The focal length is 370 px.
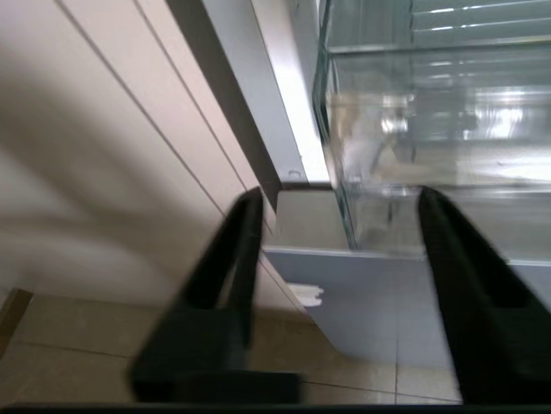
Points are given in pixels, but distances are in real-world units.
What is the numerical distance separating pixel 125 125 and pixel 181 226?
0.21m

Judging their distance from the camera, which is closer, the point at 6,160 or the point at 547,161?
the point at 547,161

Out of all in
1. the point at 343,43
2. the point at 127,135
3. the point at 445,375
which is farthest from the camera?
the point at 445,375

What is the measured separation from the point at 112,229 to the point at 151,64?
38.0cm

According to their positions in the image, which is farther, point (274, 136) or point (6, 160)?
point (6, 160)

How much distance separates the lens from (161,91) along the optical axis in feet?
1.02

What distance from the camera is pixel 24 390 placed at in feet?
3.98

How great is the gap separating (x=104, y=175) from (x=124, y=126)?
4.39 inches

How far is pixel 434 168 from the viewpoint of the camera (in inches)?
12.24

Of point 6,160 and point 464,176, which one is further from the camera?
point 6,160

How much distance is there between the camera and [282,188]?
1.245 feet

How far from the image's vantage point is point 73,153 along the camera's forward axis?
0.42m

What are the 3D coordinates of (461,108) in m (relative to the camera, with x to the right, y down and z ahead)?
(0.144, -0.076, 0.274)

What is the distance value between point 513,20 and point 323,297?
33.1cm

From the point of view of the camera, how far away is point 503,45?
0.801ft

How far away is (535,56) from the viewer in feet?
0.79

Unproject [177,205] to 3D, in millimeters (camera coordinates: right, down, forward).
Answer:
(-124, -2, 488)

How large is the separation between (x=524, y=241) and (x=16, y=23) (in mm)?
418

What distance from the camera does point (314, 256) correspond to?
33.5 centimetres

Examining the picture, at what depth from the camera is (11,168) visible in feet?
1.55

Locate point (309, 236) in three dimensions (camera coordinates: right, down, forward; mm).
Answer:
(31, 26, 334)

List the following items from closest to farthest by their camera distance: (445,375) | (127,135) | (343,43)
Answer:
(343,43)
(127,135)
(445,375)

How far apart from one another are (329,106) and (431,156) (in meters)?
0.10
